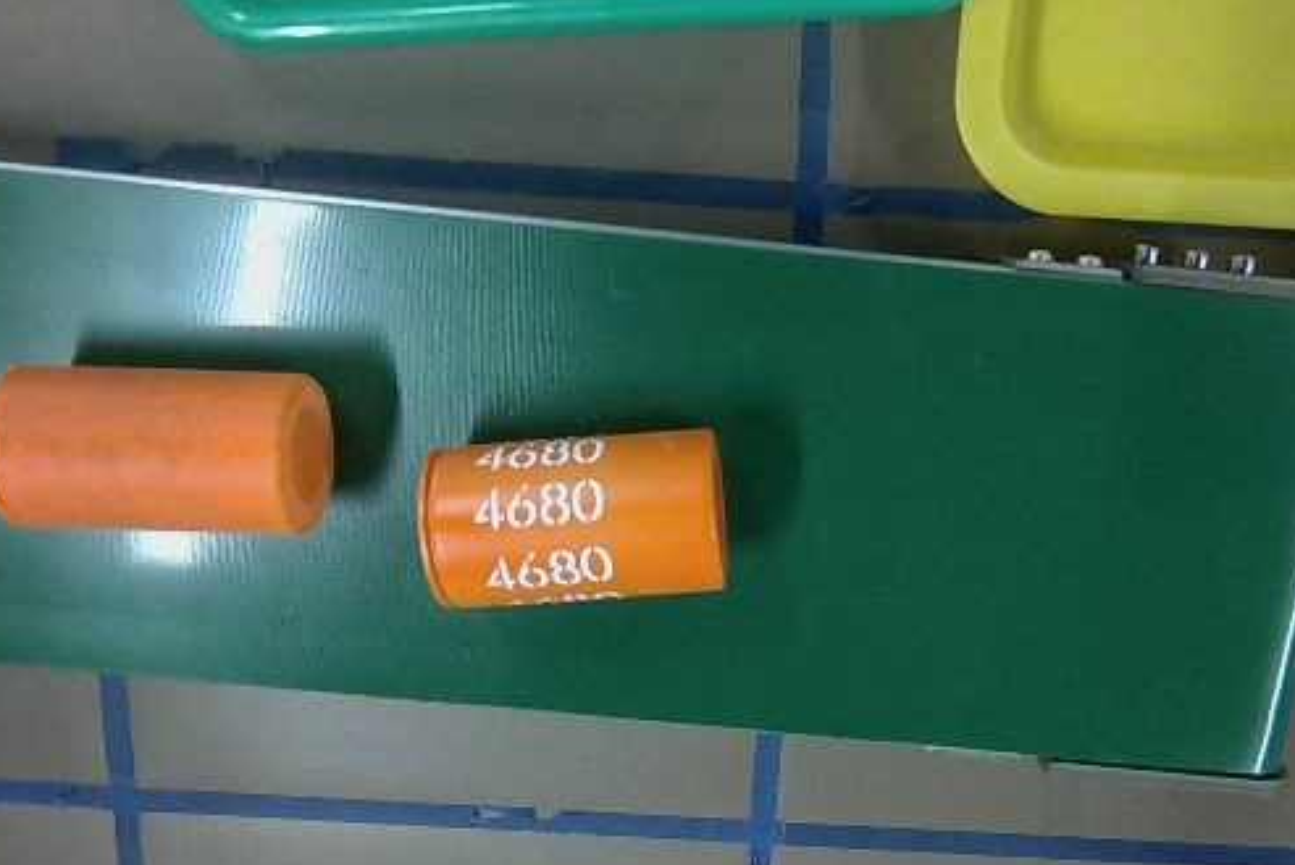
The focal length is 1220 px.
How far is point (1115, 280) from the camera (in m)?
0.348
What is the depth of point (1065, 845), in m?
0.475
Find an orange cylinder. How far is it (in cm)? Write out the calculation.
Location: (568, 516)
Endpoints: (421, 529), (720, 509)
Size in the image = √((720 − 421)² + (529 − 509)²) = 300 px
Physical size ≈ 8.3 cm
Distance = focal length × physical size ÷ size in the image = 1220 × 8.3 ÷ 300 = 33.8 cm
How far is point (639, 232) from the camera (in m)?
0.342
